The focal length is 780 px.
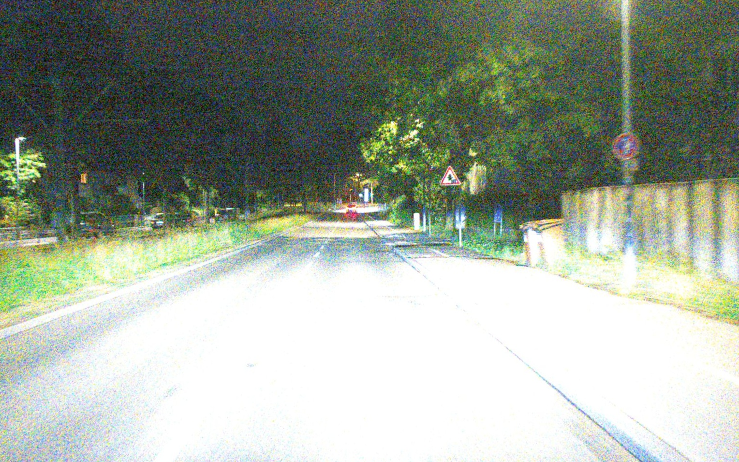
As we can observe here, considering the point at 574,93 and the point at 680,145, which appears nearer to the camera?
the point at 574,93

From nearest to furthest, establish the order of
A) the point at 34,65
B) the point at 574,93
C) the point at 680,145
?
the point at 574,93, the point at 680,145, the point at 34,65

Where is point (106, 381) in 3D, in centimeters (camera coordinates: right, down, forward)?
(-240, 131, 713)

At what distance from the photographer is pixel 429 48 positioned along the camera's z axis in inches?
1041

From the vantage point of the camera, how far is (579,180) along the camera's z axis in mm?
28359

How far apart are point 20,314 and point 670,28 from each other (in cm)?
1942

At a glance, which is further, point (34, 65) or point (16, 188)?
point (16, 188)

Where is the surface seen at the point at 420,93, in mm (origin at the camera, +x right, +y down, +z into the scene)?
(1653, -4220, 25113)

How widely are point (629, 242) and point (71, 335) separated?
36.0 ft

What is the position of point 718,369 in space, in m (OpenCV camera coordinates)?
(3.09, 1.17, 6.97)

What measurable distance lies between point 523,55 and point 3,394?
18100 millimetres

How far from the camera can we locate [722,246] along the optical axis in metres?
11.6

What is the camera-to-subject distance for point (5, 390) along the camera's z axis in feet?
22.2

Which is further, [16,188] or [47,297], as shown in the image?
[16,188]

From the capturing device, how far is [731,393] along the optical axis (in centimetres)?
611

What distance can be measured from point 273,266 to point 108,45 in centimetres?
2572

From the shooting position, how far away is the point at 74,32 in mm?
41400

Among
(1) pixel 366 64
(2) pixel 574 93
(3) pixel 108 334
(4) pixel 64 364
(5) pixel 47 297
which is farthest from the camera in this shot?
(1) pixel 366 64

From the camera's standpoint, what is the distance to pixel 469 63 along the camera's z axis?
91.8 ft

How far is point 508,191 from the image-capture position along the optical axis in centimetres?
5040

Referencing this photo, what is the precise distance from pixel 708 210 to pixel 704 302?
1.79 meters

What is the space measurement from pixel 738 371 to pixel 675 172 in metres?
17.1

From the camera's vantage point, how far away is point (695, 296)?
11080 millimetres
